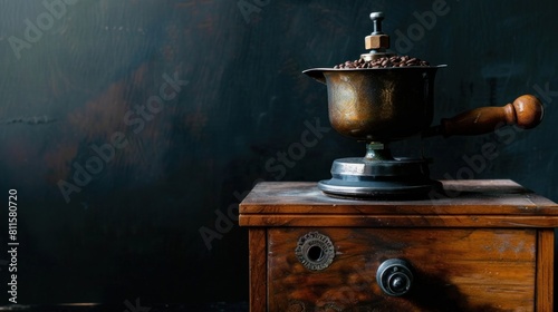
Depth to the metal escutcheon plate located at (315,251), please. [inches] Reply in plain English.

Along the camera's viewing axis, the metal escutcheon plate located at (315,251) is 28.4 in out.

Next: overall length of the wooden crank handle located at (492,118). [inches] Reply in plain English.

The actual length of the wooden crank handle located at (492,118) is close to 3.7 in.

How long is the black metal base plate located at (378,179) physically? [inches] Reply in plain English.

The longest side of the black metal base plate located at (378,179) is approximately 3.7 in.

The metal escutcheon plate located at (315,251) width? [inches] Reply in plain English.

Width-wise, the metal escutcheon plate located at (315,251) comes in at 1.2 in.

